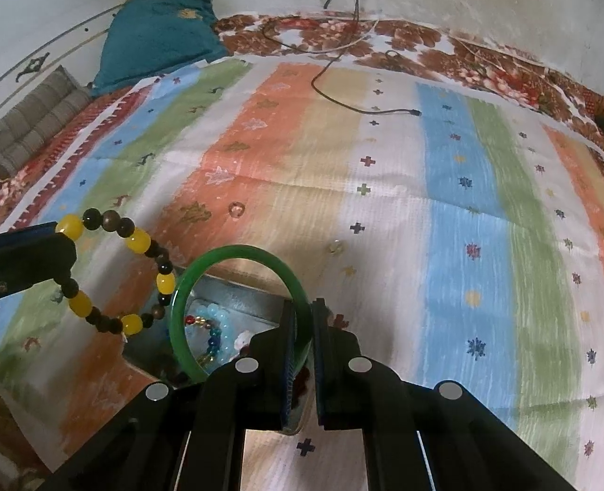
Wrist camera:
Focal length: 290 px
Q: How much distance separates the camera from the surface at (154, 374)?
A: 0.171 m
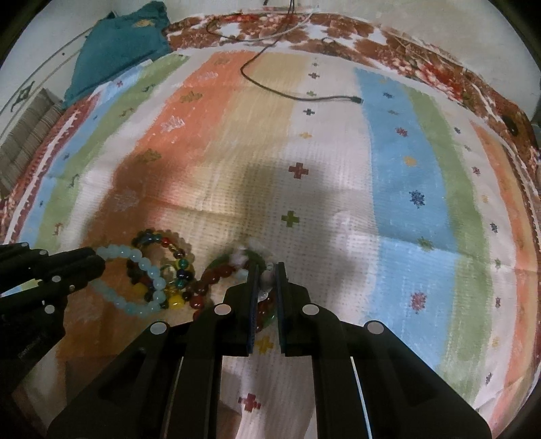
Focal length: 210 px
Q: How much distance separates the camera from the surface at (371, 218)?
A: 0.185 m
